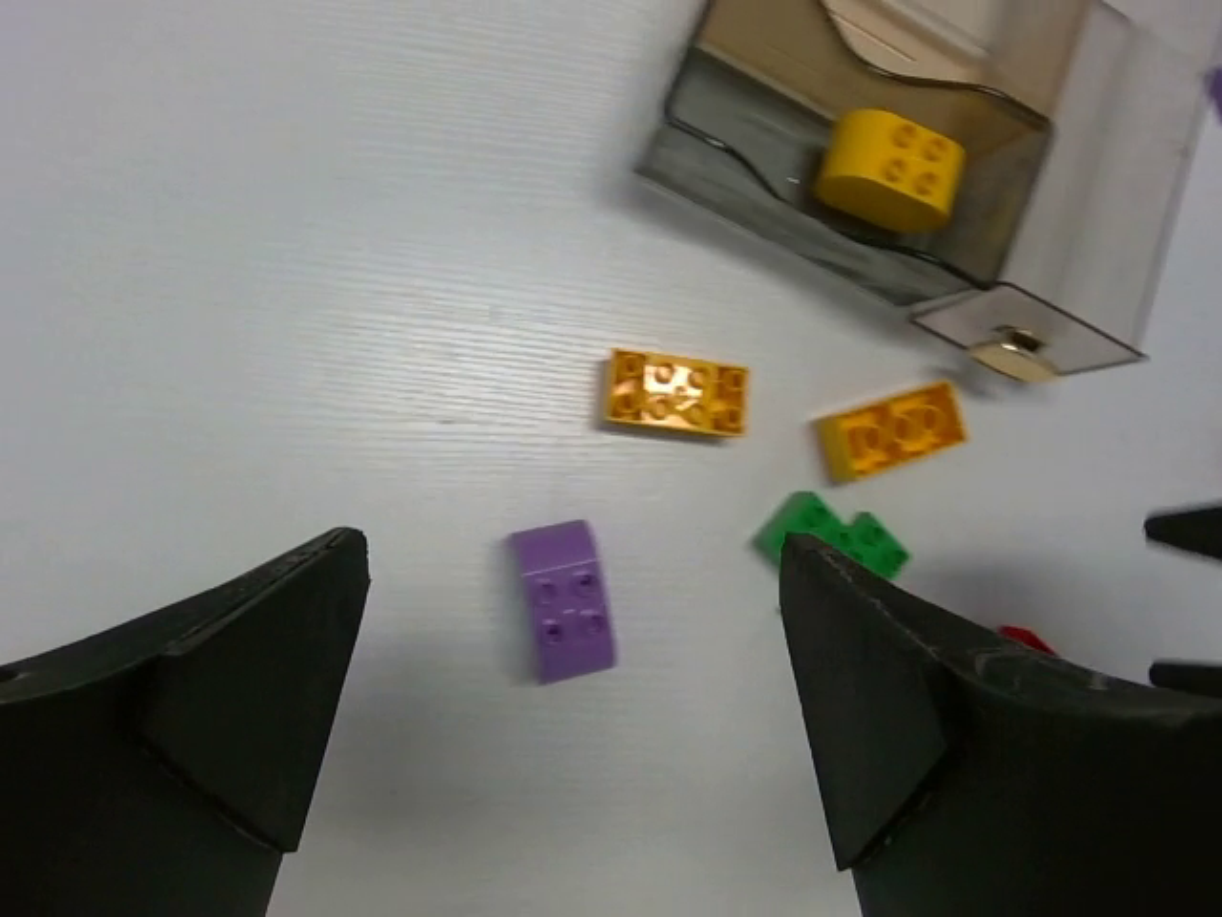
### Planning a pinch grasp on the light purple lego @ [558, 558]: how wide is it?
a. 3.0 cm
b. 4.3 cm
a

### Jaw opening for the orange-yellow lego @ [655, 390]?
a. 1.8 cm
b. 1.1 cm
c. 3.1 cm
c

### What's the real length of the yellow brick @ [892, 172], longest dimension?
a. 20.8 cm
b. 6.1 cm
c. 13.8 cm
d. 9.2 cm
b

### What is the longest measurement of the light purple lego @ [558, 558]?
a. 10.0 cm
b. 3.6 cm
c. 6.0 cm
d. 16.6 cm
c

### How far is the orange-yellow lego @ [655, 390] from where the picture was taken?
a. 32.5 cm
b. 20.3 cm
a

